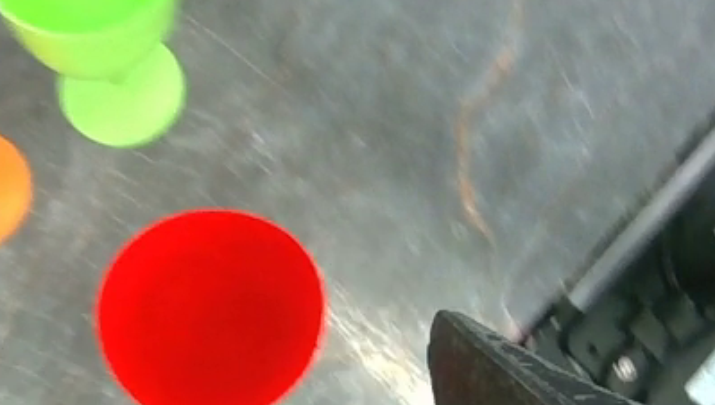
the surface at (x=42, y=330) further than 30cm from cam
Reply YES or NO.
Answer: YES
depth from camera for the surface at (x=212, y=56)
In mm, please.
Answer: 473mm
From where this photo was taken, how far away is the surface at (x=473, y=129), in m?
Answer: 0.496m
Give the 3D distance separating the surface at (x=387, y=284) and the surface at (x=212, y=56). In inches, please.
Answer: 6.9in
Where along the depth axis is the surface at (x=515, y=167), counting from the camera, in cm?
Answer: 49.7cm
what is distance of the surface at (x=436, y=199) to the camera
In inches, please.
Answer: 19.0in
